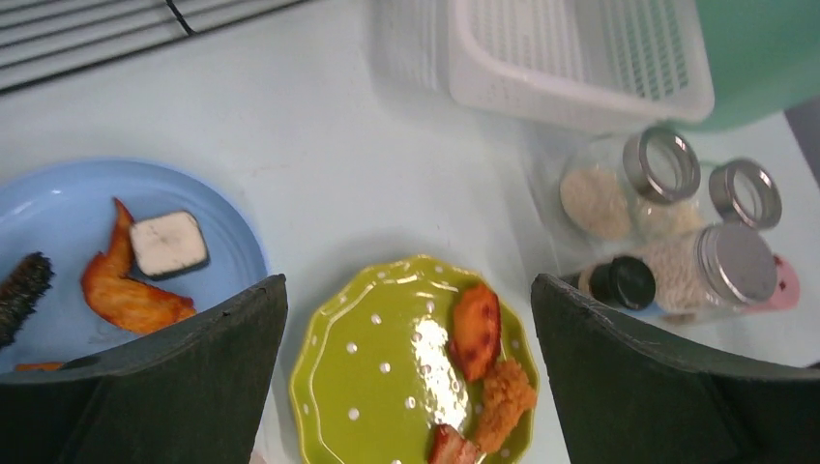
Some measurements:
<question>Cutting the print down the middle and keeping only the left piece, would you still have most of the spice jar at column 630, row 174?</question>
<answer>No.</answer>
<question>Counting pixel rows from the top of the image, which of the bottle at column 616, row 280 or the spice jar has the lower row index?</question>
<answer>The spice jar.</answer>
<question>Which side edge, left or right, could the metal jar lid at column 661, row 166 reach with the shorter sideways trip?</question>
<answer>Right.</answer>
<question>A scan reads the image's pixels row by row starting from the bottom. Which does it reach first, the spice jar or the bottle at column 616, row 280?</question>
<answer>The bottle.</answer>
